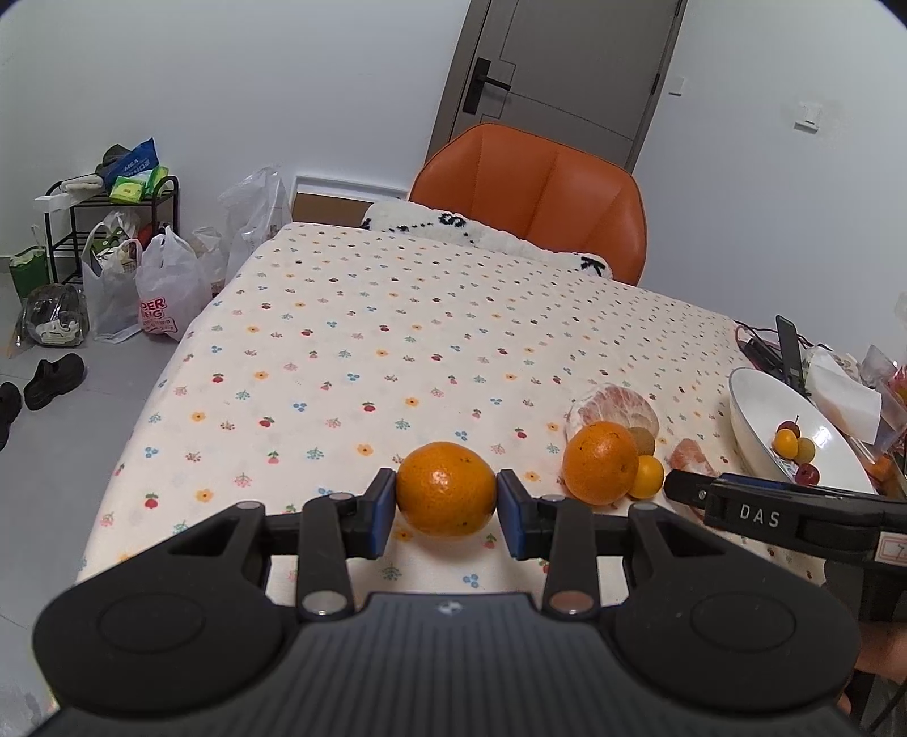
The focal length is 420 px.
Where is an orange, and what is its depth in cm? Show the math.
Position in the image: (445, 487)
Edge pixels: (445, 441), (445, 536)
Size in pixels = 536 - 441 = 95 px
Physical size ~ 3.4 cm
Distance from the camera = focal length * physical size / size in pixels = 420 * 3.4 / 95 = 15.0 cm
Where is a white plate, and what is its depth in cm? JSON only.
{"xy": [763, 400], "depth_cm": 33.3}
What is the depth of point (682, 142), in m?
1.27
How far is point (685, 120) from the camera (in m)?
1.23
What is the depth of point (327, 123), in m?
1.33
